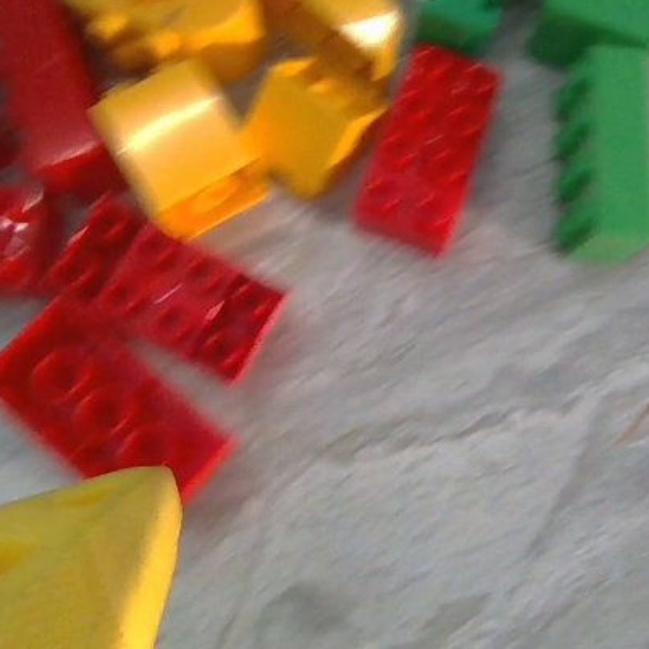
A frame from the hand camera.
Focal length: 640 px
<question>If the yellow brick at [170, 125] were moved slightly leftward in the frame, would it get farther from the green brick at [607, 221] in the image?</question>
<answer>yes</answer>
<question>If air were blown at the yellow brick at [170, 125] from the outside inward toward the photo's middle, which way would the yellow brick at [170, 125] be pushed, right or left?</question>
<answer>right</answer>
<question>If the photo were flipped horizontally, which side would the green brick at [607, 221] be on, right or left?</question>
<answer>left</answer>
